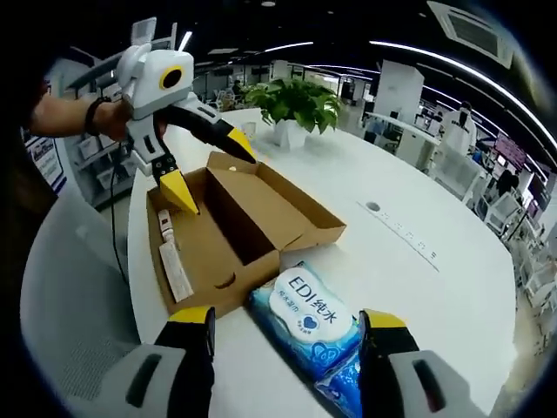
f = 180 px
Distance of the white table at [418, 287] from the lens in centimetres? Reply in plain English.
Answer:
It's roughly 28.6 cm from the lens.
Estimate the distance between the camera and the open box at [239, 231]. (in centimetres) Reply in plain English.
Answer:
It's 31.5 cm away.
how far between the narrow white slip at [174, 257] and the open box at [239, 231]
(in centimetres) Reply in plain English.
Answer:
That's roughly 12.3 cm.
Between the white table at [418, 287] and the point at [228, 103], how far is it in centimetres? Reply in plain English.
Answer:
Roughly 575.2 cm.
